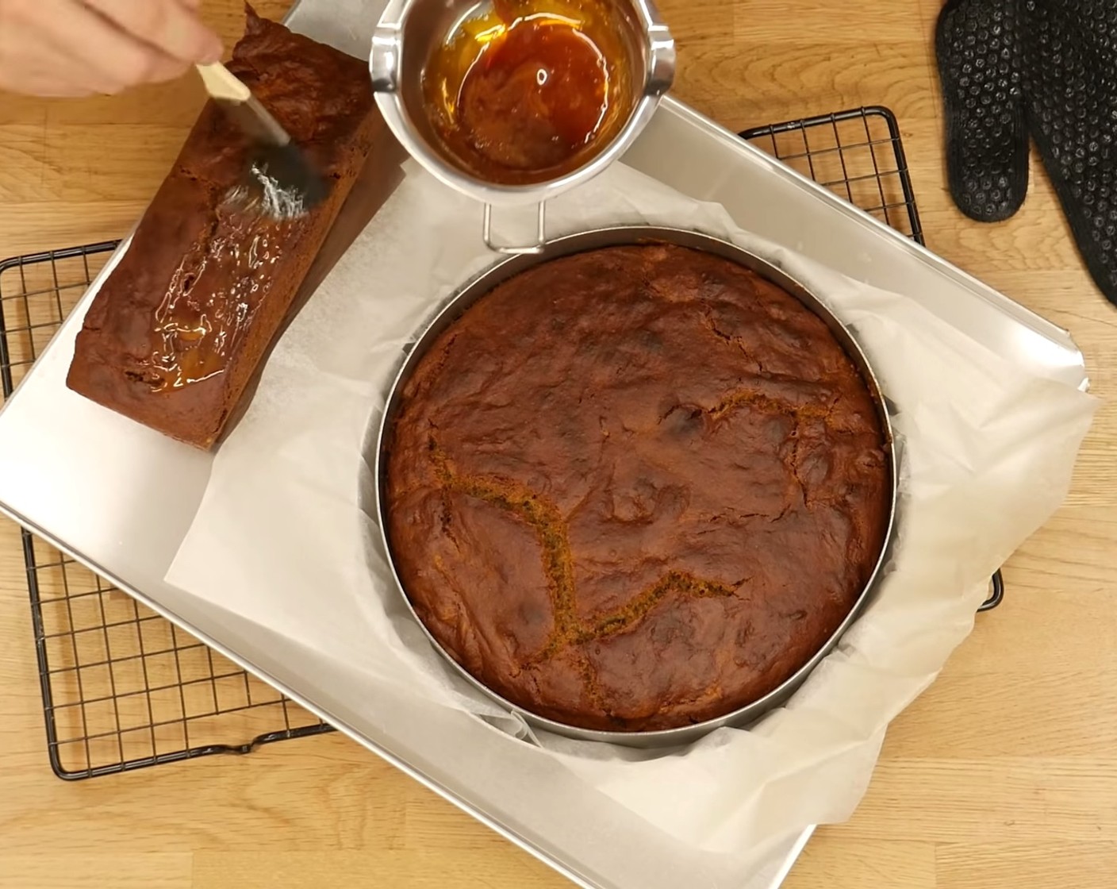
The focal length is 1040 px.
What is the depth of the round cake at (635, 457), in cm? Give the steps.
Endpoints: (376, 482), (894, 482)
Actual size ≈ 24.3 cm
Size in pixels = 894 - 376 = 518 px
Depth = focal length * actual size / size in pixels = 1040 * 24.3 / 518 = 48.8 cm
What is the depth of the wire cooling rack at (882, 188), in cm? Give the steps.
Endpoints: (768, 123), (1004, 595)
Actual size ≈ 30.5 cm
Size in pixels = sqrt((1004 - 768)^2 + (595 - 123)^2) = 528 px
Depth = focal length * actual size / size in pixels = 1040 * 30.5 / 528 = 60.1 cm
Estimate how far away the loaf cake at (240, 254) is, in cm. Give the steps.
Endpoints: (321, 44), (135, 421)
Actual size ≈ 21.4 cm
Size in pixels = sqrt((321 - 135)^2 + (421 - 44)^2) = 420 px
Depth = focal length * actual size / size in pixels = 1040 * 21.4 / 420 = 53.0 cm
